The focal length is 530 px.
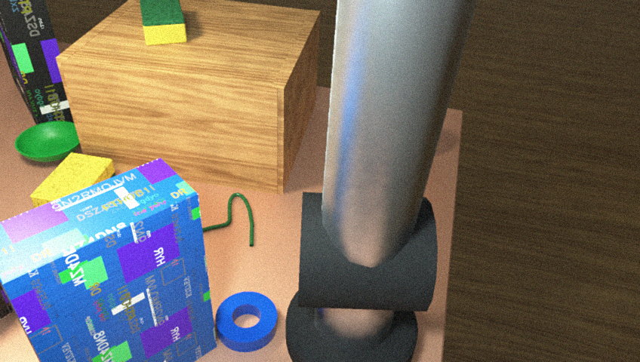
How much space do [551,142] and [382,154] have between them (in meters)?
2.459

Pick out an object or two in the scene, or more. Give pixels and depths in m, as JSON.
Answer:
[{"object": "sponge", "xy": [163, 22], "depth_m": 0.732}, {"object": "bowl", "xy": [48, 141], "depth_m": 0.848}]

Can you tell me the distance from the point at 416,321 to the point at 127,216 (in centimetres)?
32.9

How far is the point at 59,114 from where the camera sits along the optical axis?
2.823 ft

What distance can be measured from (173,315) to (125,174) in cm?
14.3

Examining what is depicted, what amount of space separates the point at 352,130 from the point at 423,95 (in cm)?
5.5

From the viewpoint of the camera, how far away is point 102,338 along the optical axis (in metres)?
0.453

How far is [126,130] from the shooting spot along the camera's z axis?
2.487 feet

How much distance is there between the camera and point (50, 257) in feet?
1.247

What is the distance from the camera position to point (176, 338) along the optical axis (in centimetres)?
52.4

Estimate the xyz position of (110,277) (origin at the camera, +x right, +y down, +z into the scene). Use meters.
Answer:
(-0.166, 0.076, 0.424)

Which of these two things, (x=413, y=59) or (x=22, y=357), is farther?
(x=22, y=357)

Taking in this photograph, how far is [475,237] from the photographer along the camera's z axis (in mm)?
2035

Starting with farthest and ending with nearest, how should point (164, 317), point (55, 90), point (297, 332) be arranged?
point (55, 90) > point (297, 332) > point (164, 317)

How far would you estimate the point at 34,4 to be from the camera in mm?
752

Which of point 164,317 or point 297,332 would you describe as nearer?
point 164,317

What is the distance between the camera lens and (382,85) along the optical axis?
326mm

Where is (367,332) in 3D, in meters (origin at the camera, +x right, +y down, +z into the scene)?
(0.046, 0.149, 0.526)
